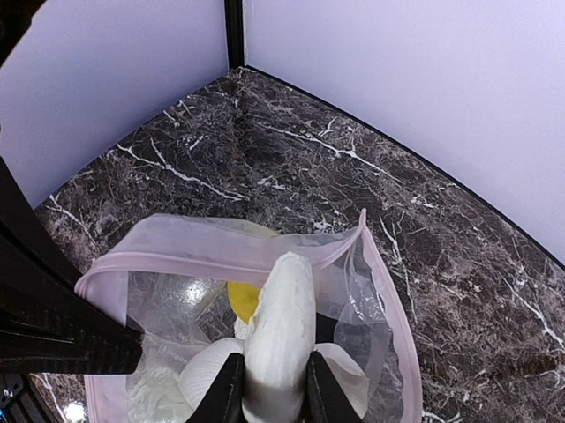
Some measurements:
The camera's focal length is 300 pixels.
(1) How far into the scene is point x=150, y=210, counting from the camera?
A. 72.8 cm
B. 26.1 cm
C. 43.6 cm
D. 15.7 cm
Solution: C
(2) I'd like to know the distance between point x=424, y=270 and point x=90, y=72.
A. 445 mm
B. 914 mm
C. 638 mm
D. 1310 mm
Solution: C
